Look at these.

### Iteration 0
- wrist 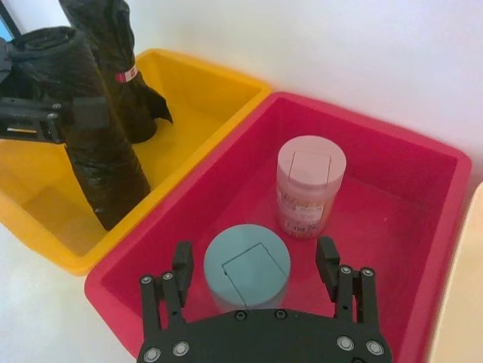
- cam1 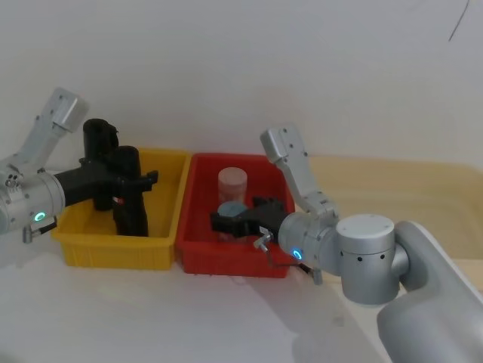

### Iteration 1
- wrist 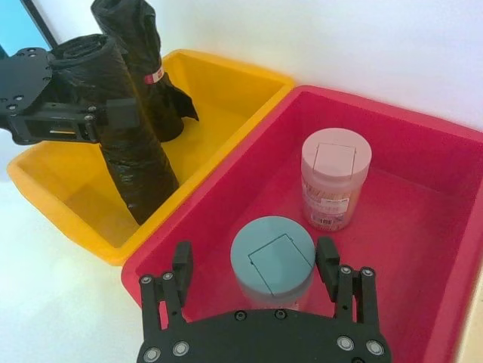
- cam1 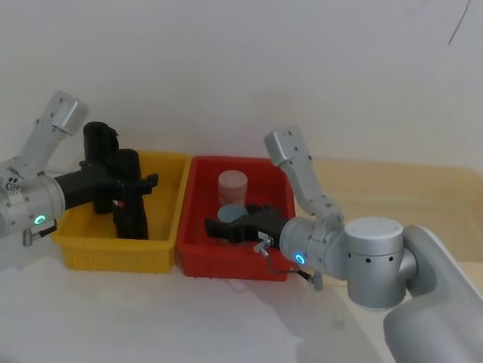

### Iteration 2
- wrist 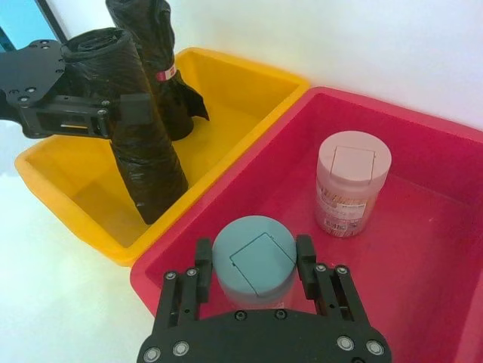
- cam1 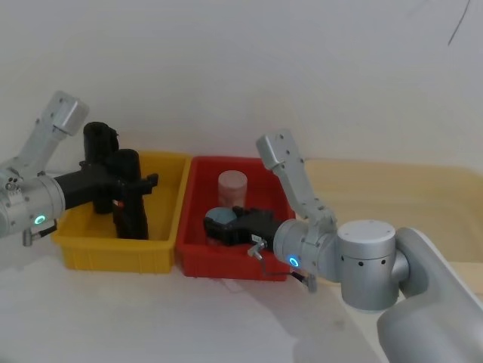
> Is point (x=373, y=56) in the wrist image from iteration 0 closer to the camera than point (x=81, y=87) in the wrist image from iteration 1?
no
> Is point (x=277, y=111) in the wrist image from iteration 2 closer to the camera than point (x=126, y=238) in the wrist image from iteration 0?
no
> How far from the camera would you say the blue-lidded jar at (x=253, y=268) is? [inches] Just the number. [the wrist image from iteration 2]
6.0
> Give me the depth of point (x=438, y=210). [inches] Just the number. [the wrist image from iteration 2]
10.2
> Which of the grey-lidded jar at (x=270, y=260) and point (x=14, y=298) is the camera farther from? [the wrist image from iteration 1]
point (x=14, y=298)
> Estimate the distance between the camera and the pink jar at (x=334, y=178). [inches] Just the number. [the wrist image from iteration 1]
8.1
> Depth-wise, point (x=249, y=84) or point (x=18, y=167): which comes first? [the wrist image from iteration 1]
point (x=18, y=167)
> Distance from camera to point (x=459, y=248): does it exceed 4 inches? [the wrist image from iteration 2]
yes
